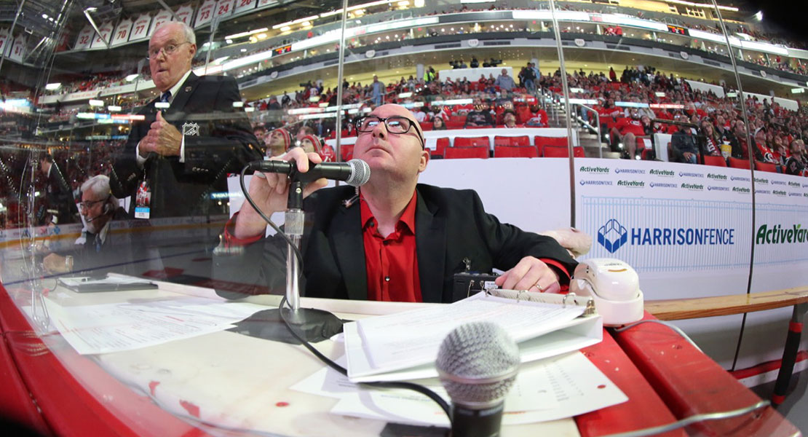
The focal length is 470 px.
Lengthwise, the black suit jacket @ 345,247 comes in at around 0.821m.
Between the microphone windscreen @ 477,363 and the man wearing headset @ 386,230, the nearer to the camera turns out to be the microphone windscreen.
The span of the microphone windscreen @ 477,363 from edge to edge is 0.059m.
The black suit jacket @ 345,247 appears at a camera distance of 1.119m.
